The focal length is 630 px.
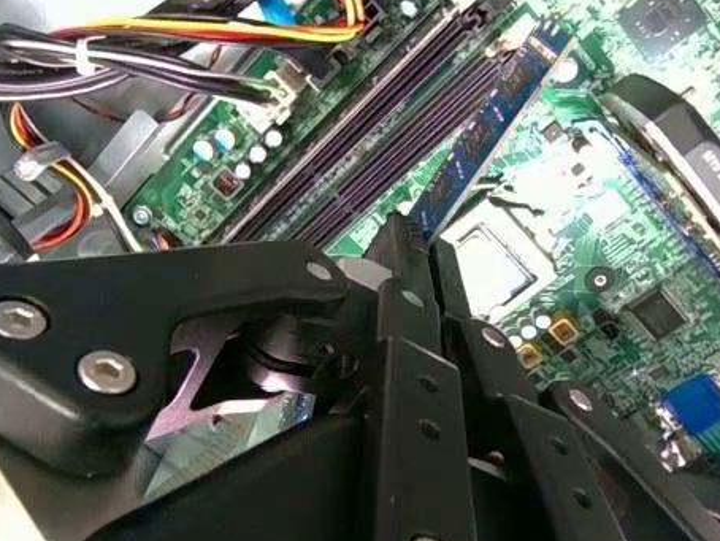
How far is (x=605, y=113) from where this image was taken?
226mm

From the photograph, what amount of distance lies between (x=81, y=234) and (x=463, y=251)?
0.552 feet

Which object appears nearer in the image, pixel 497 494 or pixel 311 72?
pixel 497 494

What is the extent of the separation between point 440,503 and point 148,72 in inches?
6.14

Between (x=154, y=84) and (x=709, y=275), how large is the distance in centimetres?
23.5

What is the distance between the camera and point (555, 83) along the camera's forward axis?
22.5cm

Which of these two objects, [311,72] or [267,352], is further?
[311,72]

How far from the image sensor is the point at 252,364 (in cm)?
11.8

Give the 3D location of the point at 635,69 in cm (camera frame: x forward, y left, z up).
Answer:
(22.0, -9.6, 7.0)

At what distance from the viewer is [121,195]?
26.5 centimetres

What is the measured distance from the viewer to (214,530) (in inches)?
2.62

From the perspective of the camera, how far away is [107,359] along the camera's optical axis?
7.7cm

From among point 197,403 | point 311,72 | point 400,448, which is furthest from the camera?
point 311,72

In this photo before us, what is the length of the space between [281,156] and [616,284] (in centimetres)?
14.5

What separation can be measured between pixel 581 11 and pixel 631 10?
0.02 m

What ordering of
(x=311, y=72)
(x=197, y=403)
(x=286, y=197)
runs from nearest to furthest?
(x=197, y=403)
(x=311, y=72)
(x=286, y=197)

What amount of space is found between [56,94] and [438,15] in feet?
0.40

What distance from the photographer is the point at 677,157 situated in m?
0.16

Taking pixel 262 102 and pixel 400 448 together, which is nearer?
pixel 400 448

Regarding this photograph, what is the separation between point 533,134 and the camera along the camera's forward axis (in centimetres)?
23.4

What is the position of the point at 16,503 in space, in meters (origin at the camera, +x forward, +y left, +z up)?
(0.069, 0.039, -0.026)

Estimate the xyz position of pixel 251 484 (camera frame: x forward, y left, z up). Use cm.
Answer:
(7.4, 1.3, -2.6)

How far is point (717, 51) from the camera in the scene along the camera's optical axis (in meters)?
0.21
